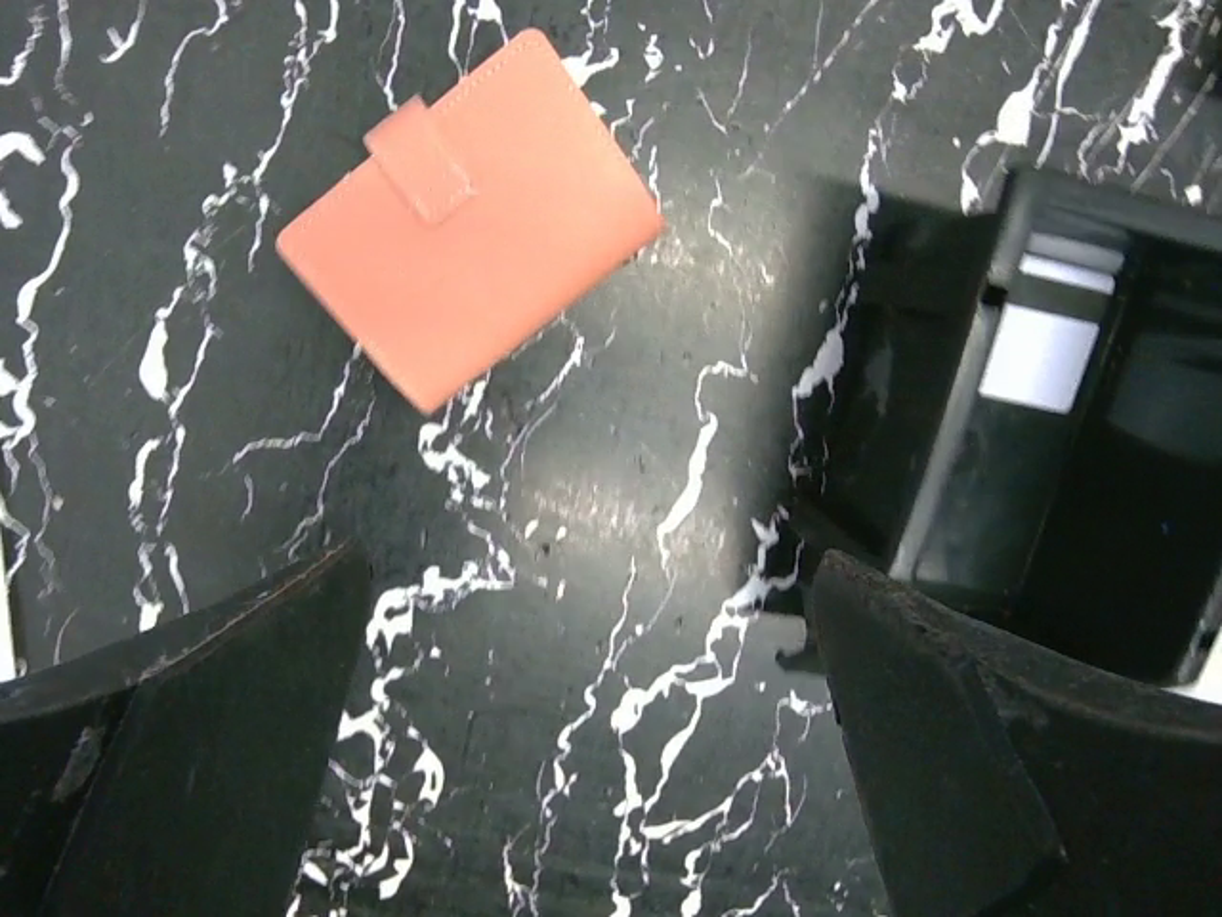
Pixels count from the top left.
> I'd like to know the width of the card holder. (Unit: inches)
4.1
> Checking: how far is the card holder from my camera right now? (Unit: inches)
9.2
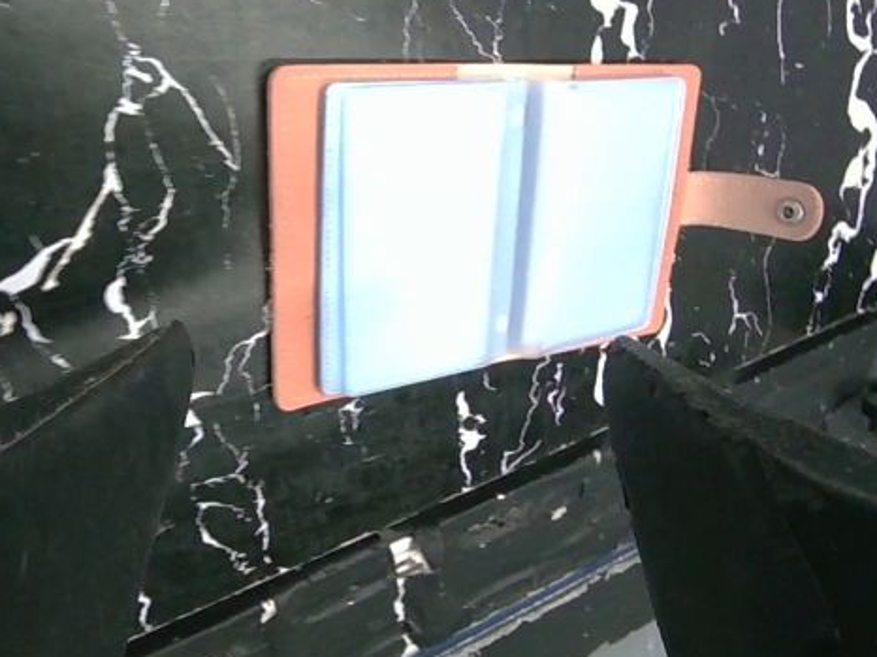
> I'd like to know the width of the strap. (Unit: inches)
0.8
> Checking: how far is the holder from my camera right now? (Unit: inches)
9.4
